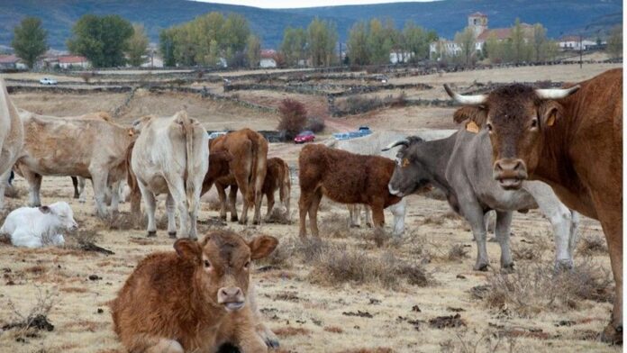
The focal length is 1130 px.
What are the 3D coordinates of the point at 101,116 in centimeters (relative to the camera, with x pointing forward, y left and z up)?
(2541, 478, 135)

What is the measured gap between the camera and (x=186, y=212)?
17.1 metres

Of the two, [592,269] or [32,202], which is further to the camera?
[32,202]

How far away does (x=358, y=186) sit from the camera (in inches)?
704

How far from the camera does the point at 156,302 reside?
329 inches

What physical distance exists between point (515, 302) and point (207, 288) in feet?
12.9

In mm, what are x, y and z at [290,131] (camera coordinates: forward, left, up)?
(69562, 1417, 2750)

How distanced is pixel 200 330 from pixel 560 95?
354 centimetres

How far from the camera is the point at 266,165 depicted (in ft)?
74.2

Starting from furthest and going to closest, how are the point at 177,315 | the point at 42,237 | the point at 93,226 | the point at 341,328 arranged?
the point at 93,226, the point at 42,237, the point at 341,328, the point at 177,315

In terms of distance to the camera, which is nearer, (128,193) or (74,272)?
(74,272)

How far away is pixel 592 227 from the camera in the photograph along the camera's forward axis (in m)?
23.2

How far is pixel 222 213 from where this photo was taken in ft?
74.0

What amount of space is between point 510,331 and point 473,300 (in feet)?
6.11

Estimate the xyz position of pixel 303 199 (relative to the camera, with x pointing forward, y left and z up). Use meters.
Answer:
(18.33, 0.17, -0.37)

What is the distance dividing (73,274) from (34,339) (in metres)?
3.67

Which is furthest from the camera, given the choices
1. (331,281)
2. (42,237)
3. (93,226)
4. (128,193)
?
(128,193)

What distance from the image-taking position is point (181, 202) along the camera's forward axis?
675 inches

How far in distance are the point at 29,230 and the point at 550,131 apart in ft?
27.5

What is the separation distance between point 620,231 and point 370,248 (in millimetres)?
8134

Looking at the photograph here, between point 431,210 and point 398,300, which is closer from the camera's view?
point 398,300

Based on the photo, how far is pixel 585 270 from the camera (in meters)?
12.1

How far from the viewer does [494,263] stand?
15.4 m
